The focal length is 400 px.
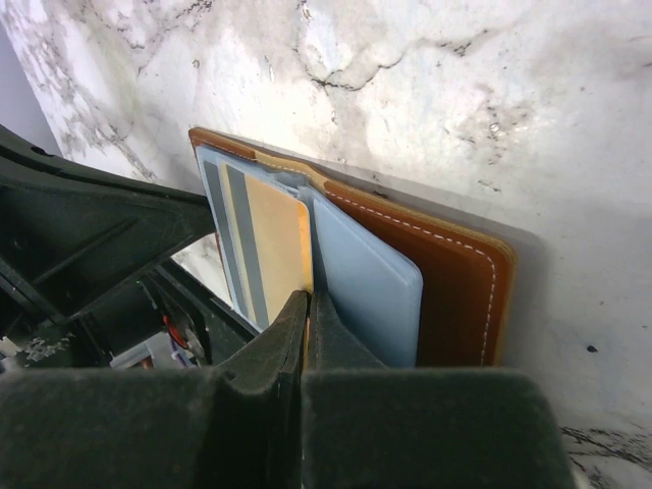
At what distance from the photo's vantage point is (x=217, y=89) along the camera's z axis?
6.17 inches

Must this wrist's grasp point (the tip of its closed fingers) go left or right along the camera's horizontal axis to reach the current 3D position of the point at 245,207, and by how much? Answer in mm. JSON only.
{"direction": "left", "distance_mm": 27}

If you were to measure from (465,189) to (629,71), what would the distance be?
38mm

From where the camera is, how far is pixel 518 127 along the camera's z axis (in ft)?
0.258

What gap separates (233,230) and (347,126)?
82mm

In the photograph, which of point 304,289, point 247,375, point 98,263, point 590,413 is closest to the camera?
point 247,375

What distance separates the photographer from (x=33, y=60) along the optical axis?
15.41 inches

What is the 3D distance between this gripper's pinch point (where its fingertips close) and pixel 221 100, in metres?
0.086

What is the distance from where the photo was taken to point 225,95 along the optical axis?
0.154 metres

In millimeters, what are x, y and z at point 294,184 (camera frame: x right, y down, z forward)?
(-11, -20, 128)

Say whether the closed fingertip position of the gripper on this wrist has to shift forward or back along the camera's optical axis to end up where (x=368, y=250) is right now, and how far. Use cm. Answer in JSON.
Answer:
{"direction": "back", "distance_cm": 4.3}

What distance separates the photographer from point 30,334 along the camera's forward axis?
173 millimetres

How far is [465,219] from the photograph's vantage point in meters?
0.098

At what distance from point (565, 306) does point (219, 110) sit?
140mm

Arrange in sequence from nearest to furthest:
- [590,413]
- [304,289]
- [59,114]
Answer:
[590,413] → [304,289] → [59,114]

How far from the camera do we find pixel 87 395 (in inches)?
1.27

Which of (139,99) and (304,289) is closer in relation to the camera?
(304,289)

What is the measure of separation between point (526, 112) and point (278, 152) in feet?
0.290

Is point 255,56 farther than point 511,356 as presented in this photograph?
Yes

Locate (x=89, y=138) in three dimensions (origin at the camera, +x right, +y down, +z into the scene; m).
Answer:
(-0.216, -0.098, 0.357)

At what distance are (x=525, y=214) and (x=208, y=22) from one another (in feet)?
0.412

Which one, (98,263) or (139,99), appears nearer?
(98,263)

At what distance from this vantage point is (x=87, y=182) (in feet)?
0.567

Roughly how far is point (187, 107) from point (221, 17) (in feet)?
0.189

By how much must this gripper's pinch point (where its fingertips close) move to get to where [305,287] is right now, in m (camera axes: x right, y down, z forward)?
(-0.002, -0.005, -0.005)

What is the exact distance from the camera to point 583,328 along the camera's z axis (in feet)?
0.284

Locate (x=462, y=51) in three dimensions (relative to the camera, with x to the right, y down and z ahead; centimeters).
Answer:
(2.7, -3.9, 8.0)
